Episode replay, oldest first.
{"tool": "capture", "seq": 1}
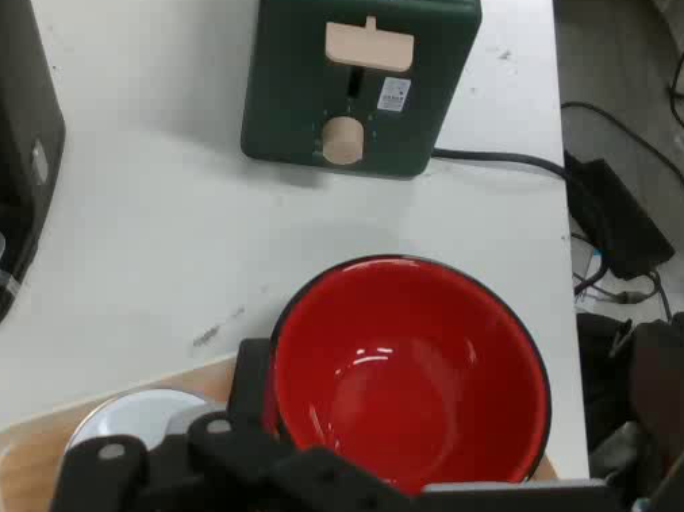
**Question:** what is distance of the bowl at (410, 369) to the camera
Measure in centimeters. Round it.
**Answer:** around 50 cm

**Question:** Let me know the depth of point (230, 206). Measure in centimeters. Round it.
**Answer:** around 56 cm

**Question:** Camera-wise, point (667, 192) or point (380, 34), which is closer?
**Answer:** point (380, 34)

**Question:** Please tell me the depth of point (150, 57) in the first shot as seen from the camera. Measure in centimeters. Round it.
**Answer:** around 61 cm

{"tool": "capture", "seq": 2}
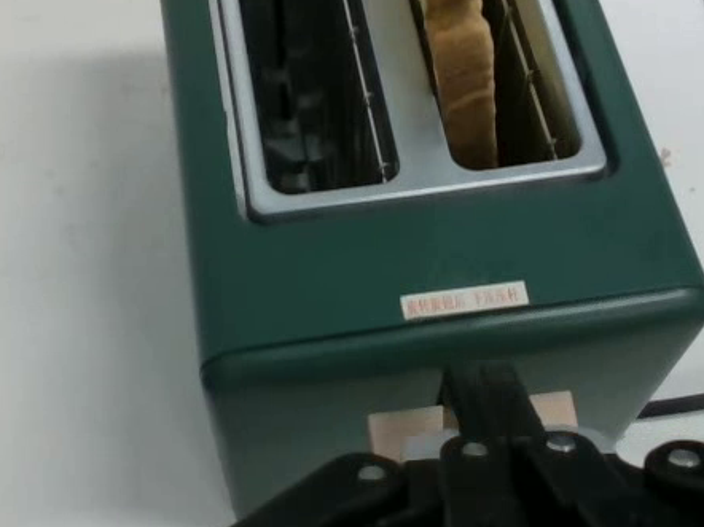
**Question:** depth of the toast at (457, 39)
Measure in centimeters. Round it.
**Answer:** around 25 cm

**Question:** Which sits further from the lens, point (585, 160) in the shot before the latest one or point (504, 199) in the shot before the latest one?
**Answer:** point (585, 160) in the shot before the latest one

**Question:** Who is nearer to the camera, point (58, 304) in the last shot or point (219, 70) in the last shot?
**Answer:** point (219, 70) in the last shot

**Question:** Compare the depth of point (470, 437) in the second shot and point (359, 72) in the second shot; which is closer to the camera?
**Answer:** point (470, 437) in the second shot

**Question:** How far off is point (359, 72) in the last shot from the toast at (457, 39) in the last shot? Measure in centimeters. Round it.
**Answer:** around 4 cm

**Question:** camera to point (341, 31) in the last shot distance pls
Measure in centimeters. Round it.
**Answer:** around 31 cm

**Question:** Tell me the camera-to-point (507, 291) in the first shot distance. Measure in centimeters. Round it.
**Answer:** around 56 cm

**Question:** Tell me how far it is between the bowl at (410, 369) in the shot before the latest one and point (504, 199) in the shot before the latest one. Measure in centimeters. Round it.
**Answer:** around 17 cm

